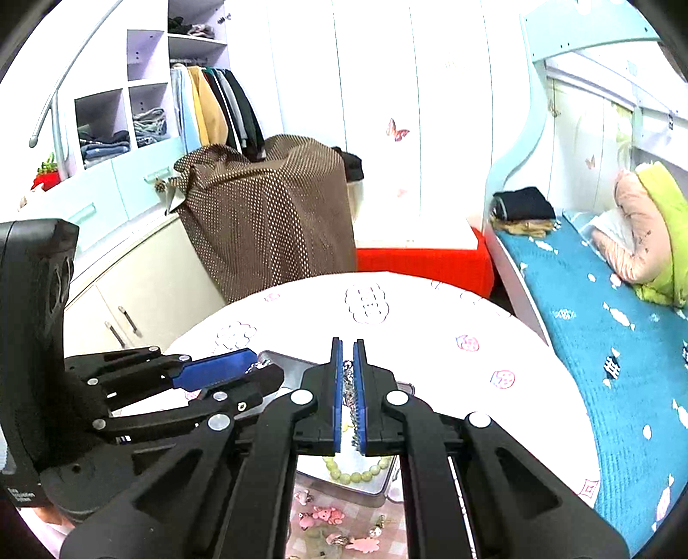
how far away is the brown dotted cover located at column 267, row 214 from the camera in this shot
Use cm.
74 centimetres.
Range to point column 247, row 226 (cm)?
82 centimetres.
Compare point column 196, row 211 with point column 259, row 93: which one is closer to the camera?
Point column 196, row 211.
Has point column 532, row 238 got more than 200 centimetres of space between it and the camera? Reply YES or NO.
NO.
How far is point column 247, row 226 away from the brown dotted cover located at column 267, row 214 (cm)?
12 centimetres.
